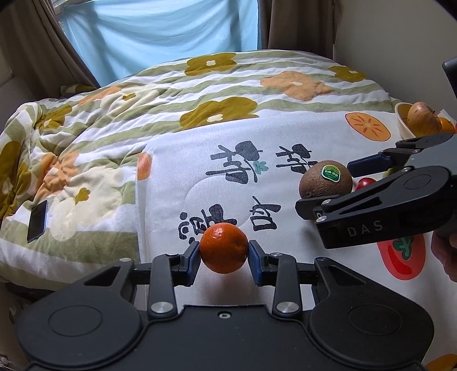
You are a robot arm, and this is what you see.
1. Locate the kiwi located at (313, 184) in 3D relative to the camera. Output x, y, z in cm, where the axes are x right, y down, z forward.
(7.7, -1.2, 17.4)
